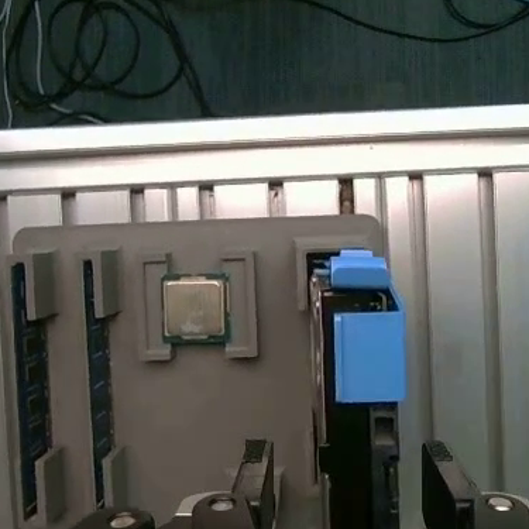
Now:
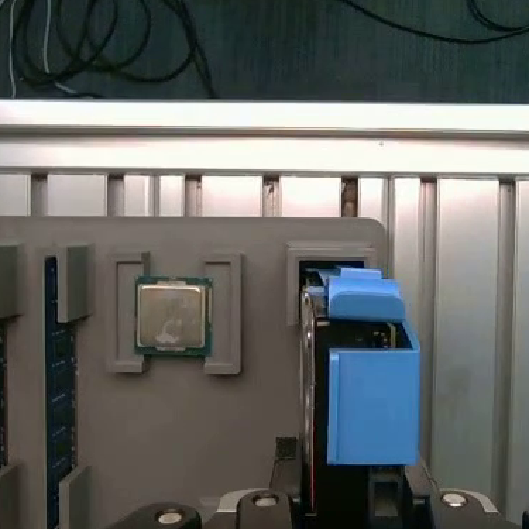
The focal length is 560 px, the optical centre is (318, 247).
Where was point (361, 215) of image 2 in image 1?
[358, 211]
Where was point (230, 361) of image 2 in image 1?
[248, 346]
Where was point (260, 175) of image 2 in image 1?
[265, 182]
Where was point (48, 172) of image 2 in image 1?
[76, 191]
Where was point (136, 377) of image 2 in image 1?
[165, 364]
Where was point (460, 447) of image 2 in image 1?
[458, 412]
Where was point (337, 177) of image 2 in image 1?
[334, 179]
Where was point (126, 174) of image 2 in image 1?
[146, 188]
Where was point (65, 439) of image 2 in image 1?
[106, 421]
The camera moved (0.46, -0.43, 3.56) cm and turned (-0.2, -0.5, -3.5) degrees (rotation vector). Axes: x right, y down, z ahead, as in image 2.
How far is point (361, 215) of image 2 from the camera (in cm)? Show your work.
In image 1: (358, 211)
Lens distortion: small
With the camera's turn undone = (358, 211) rotated by (0.2, 0.5, 3.5) degrees = (365, 212)
Disparity in x = 365 - 361 = 4 px, too small to triangulate
Estimated depth ~ 28.2 cm
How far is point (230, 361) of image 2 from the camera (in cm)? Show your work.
In image 1: (248, 346)
Lens distortion: small
With the camera's turn undone = (248, 346) rotated by (0.2, 0.5, 3.5) degrees = (247, 340)
Disparity in y = 340 - 361 = -21 px
Pixels from centre = 340 - 247 = 93 px
Depth = (focal length * move down - pixels from centre * move ahead) / disparity = (560 * (-0.43) - 93 * 3.56) / (-21) = (-240.8 - 331.08) / (-21) = -571.88 / (-21) = 27.2 cm
